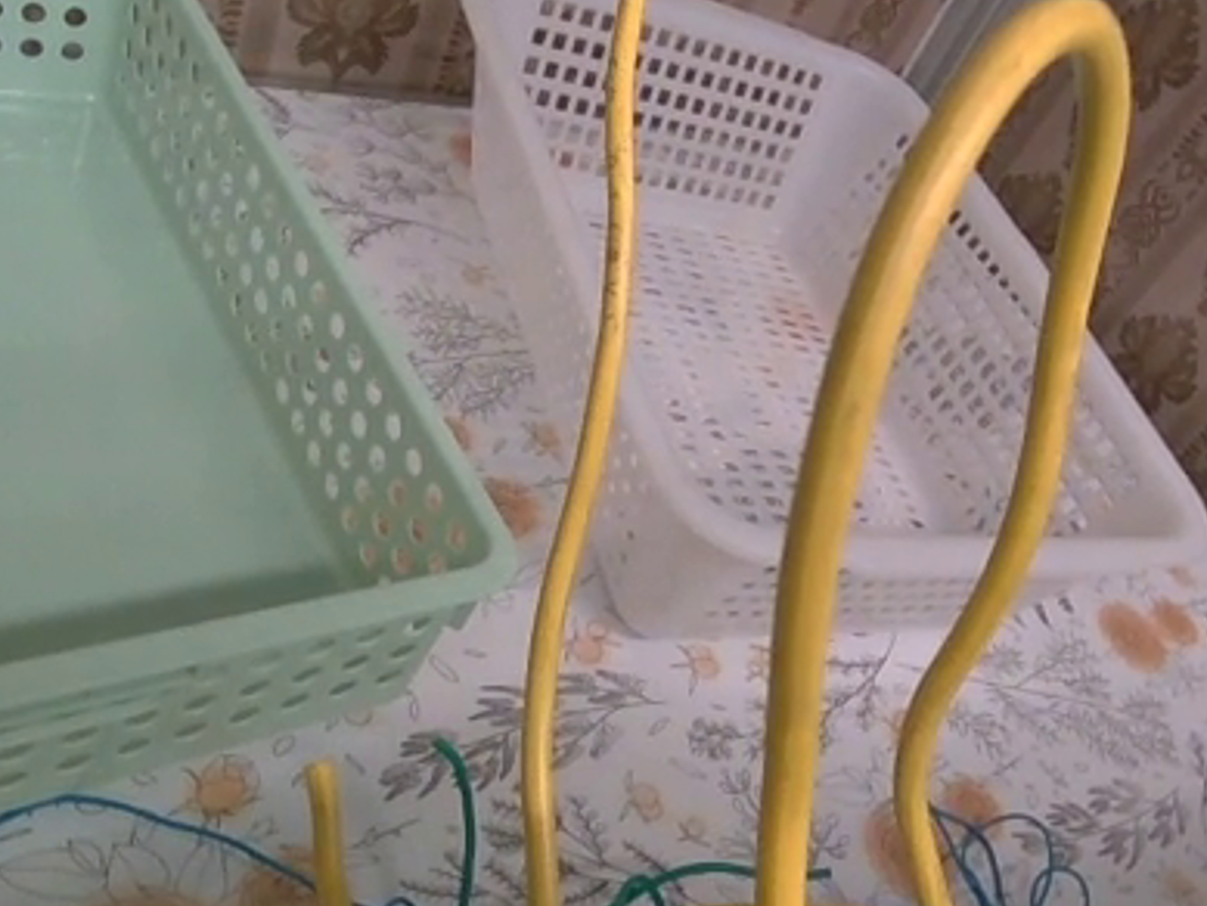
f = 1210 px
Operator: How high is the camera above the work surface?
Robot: It's 0.336 m up.
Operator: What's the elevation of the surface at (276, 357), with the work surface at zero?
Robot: Its height is 0.031 m.
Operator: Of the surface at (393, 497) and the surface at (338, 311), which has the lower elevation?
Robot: The surface at (393, 497) is lower.
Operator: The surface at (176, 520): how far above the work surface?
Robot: It's 0.000 m up.
